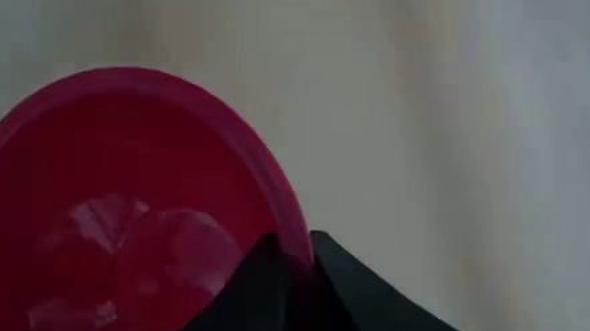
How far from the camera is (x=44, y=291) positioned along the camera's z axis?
11.4 cm

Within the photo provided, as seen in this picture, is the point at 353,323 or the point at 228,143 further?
the point at 228,143

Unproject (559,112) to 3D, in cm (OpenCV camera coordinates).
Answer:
(14.3, -2.8, 25.1)

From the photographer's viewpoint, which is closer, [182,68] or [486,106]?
[182,68]

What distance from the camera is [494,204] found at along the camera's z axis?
0.745 ft

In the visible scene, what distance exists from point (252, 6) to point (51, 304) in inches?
6.04

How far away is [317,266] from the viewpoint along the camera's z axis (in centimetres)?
8.8

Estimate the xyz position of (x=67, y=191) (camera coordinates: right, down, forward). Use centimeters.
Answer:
(-6.5, 0.7, 11.6)

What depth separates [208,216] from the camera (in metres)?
0.120

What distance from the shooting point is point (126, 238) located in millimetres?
120

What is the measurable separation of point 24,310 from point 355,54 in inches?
6.93

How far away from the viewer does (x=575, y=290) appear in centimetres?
23.4

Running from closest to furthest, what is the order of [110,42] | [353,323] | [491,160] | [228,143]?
[353,323], [228,143], [110,42], [491,160]

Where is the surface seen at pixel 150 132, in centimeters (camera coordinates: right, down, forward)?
(-3.9, -0.9, 11.3)

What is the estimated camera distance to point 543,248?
9.13 inches

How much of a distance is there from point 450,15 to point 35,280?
228mm

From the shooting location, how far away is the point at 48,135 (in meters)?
0.110

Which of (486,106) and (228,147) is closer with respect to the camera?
(228,147)

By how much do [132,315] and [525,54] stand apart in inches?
9.44

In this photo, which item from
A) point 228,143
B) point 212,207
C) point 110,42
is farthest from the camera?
point 110,42

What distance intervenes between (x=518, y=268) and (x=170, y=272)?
18.1 centimetres

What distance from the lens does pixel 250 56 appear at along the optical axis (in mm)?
199
